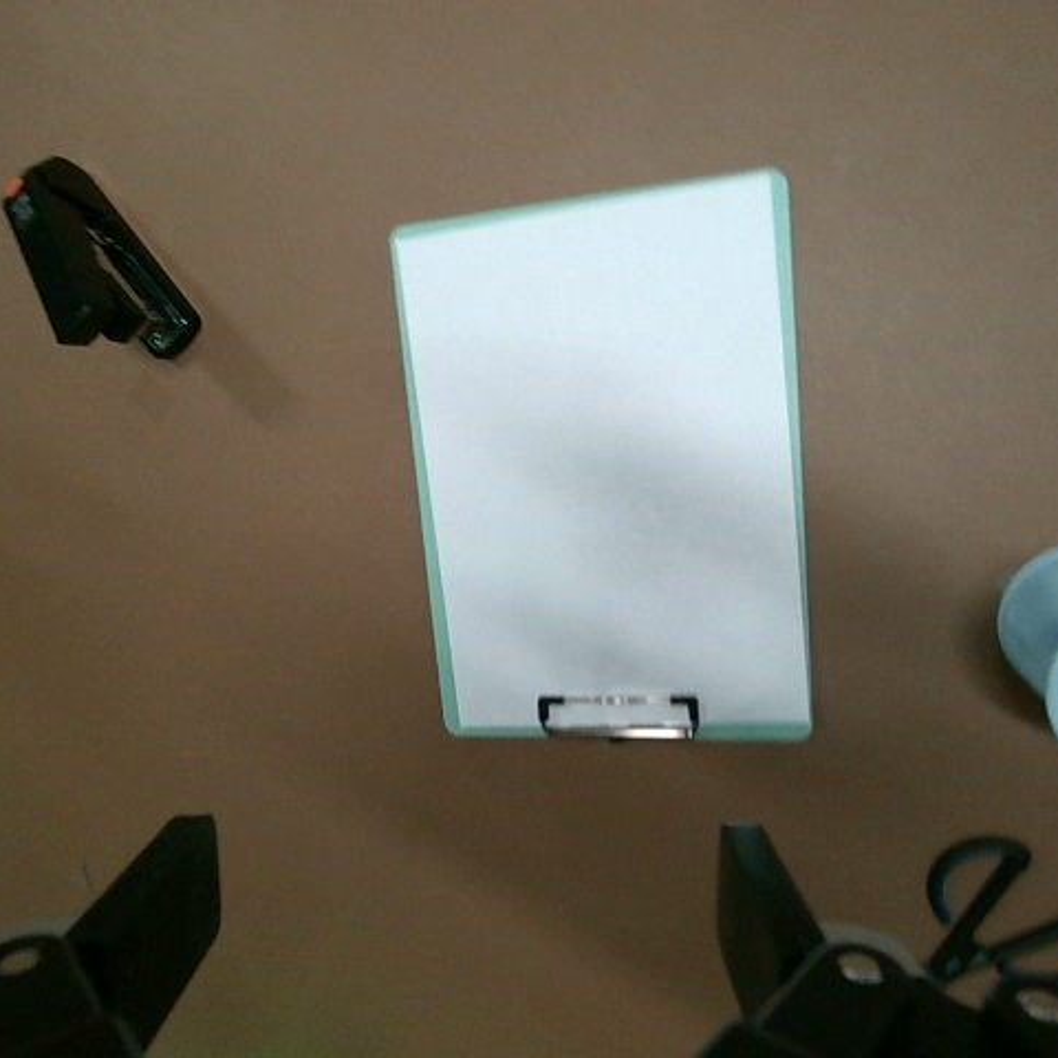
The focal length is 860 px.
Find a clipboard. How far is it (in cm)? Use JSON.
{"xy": [602, 340], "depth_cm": 47.5}
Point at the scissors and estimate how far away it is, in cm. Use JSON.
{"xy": [959, 957], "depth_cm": 47.8}
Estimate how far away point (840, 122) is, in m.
0.428
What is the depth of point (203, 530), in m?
0.564
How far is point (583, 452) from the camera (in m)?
0.488
